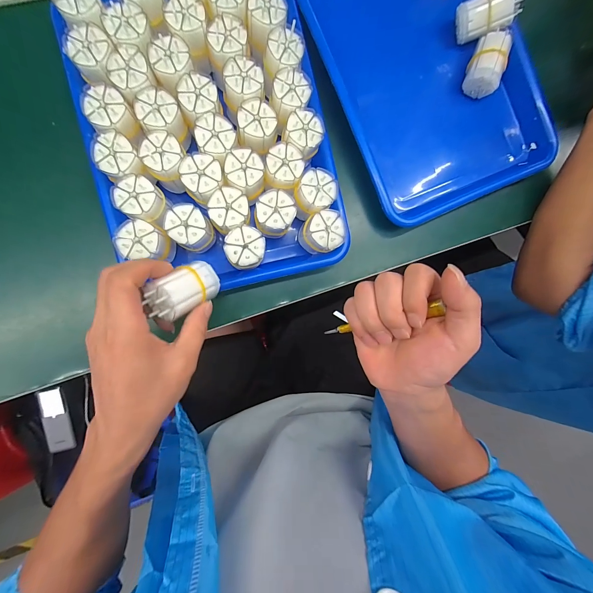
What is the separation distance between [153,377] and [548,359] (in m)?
0.591

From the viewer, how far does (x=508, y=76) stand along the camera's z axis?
0.362 meters

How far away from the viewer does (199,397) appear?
1.602 ft

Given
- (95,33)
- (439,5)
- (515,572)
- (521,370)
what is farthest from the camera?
(521,370)

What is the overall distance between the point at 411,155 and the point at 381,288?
25.8cm

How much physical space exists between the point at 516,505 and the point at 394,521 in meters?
0.145

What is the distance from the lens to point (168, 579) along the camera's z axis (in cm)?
19.4

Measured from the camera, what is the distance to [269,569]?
0.698ft

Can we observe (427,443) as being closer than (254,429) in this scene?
Yes

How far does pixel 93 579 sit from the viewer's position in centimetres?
26.8

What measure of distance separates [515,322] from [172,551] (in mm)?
588

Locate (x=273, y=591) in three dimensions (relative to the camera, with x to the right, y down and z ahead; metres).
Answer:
(-0.016, 0.204, 0.199)

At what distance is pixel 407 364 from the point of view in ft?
0.757

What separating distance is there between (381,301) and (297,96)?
0.716 feet

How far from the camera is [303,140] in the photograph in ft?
0.936

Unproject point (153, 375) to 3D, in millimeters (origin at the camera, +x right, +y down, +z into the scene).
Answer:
(-108, 59, 217)

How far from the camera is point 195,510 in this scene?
254 millimetres

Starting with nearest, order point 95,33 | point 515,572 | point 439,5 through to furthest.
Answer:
point 515,572 → point 95,33 → point 439,5

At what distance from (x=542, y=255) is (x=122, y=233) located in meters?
0.474

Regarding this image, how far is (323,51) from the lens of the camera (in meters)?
0.321

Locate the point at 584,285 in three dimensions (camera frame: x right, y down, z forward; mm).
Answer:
(327, -12, 327)

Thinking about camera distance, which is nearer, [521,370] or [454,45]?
[454,45]

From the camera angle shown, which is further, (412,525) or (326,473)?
(326,473)
